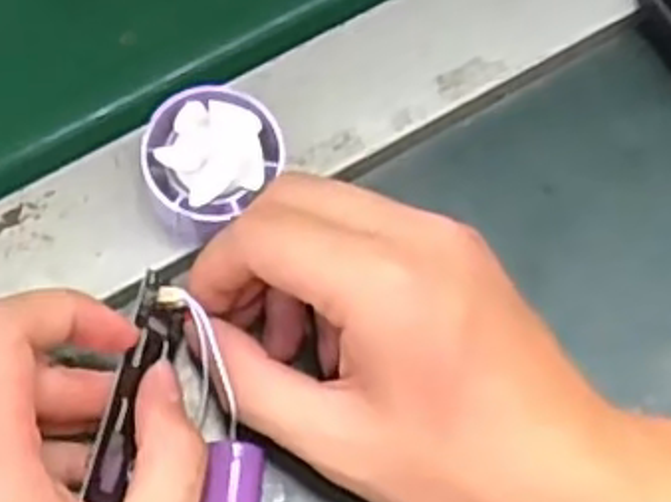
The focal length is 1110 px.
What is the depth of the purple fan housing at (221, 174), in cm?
36.6
